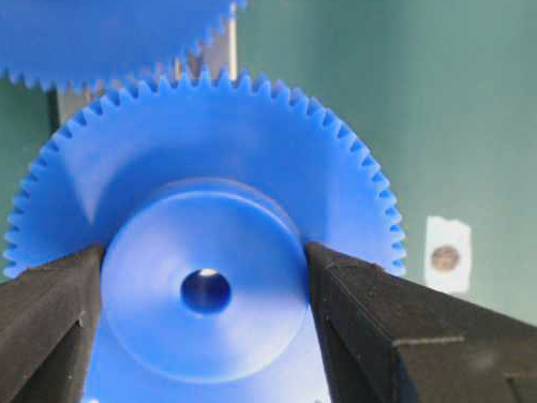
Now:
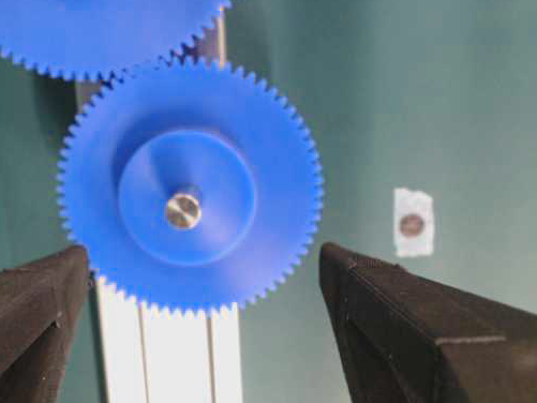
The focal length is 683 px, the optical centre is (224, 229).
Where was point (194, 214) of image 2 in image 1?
moved
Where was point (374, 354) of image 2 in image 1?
on the gripper
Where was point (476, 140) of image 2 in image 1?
[524, 164]
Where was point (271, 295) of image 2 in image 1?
hidden
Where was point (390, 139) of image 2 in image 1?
[425, 161]
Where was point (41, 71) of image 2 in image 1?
[13, 80]
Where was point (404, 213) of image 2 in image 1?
[438, 245]
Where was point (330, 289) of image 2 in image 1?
on the gripper
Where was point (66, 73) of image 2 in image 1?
[45, 84]
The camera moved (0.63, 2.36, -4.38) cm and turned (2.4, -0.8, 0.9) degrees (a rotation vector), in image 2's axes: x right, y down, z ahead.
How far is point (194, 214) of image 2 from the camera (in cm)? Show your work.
In image 1: it moved, so can't triangulate
Estimated depth ≈ 23.5 cm
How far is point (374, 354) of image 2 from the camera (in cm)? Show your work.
In image 1: it moves with the camera, so can't triangulate
Estimated depth ≈ 13.7 cm
